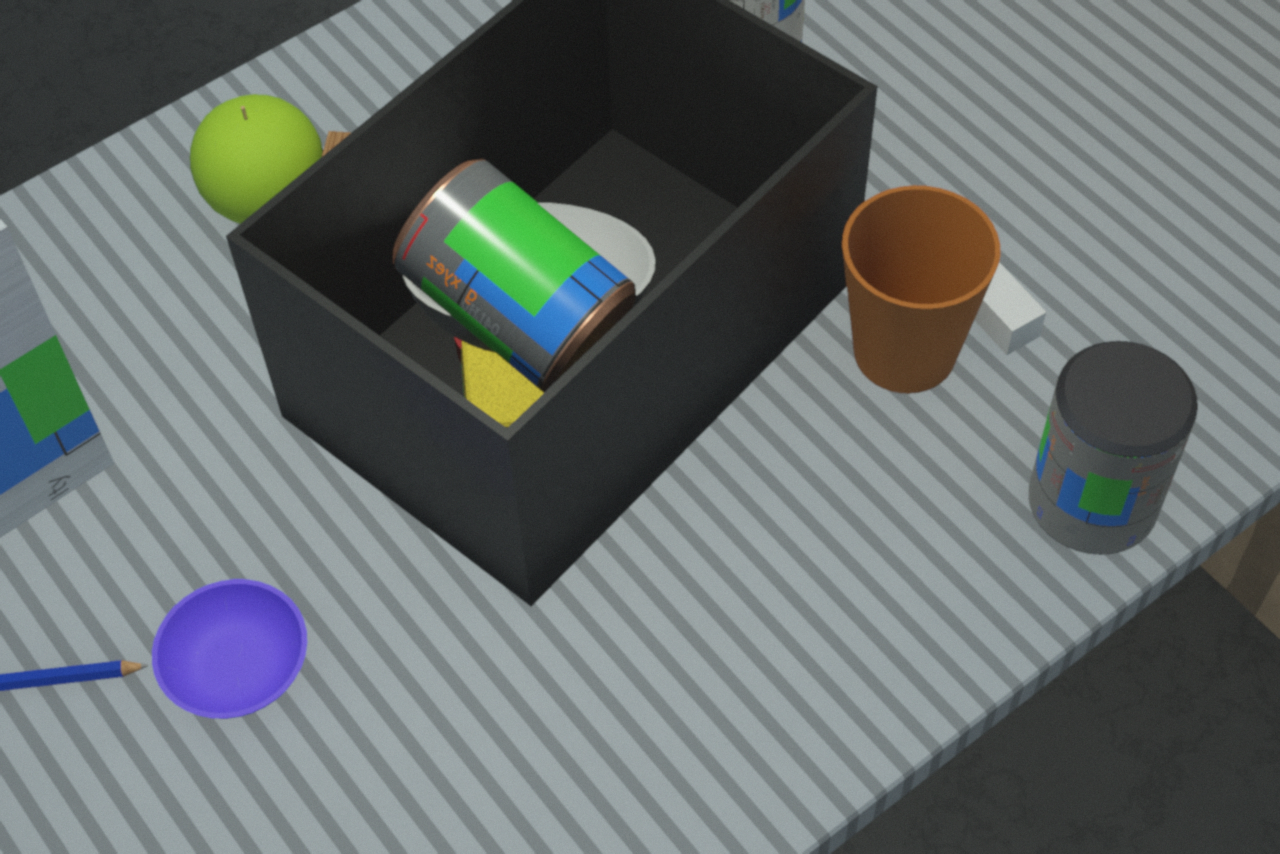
### Between the cup seen at 915,267 and the can seen at 511,272, which is nearer the lens?
The can seen at 511,272 and the cup seen at 915,267 differ in depth, and the closer of them is the can.

### Between the can seen at 511,272 and the cup seen at 915,267, how far is it?
The straight-line distance between the cup seen at 915,267 and the can seen at 511,272 is 29.2 cm.

### The point at 960,255 closer than the point at 153,96?
yep

### what depth is the bowl seen at 229,648 at
Looking through the camera, the bowl seen at 229,648 is about 108.1 cm away.

### i need the depth for the point at 922,309
From where the picture was taken, the point at 922,309 is about 107.8 cm away.

### The point at 367,210: more than 60 cm from the lens or not?
yep

